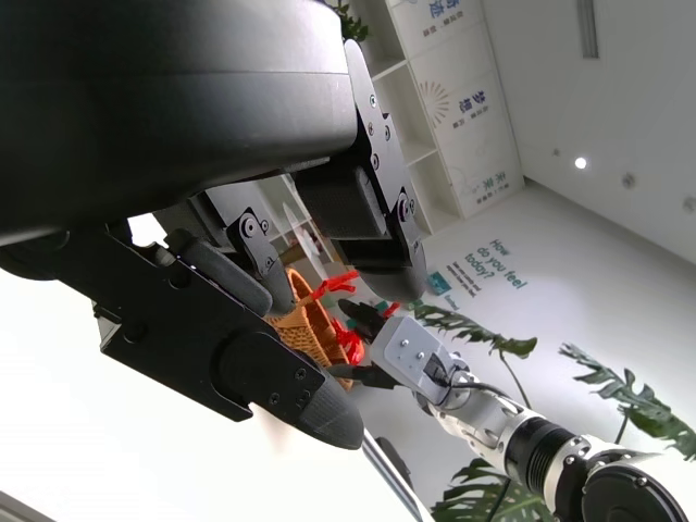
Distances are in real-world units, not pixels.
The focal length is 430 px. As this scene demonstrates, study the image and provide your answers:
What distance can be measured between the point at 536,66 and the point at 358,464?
3525mm

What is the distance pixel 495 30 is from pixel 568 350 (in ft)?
9.269

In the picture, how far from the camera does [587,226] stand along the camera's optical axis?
11.916 feet

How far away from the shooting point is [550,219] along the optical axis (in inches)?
153.51

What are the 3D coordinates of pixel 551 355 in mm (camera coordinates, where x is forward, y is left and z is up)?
(2939, -1357, -644)

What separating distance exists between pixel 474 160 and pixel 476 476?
335.2 cm

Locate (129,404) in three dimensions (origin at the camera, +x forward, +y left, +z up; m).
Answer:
(0.295, 0.155, -0.099)

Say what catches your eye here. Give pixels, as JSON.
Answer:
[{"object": "basket", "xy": [309, 326]}]

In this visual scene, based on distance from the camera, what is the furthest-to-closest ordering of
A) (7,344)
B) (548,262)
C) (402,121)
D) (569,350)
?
1. (402,121)
2. (548,262)
3. (569,350)
4. (7,344)

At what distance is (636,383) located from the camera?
2.565 metres

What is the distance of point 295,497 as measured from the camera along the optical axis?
1.521 ft

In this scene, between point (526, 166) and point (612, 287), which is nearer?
point (612, 287)

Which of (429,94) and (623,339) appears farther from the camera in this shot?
(429,94)

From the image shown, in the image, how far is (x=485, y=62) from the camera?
3883 mm

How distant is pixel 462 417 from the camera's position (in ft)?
1.420

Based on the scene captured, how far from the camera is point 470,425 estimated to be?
42.5 cm

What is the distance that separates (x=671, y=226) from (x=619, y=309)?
670 millimetres

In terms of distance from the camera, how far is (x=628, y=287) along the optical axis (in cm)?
305.3
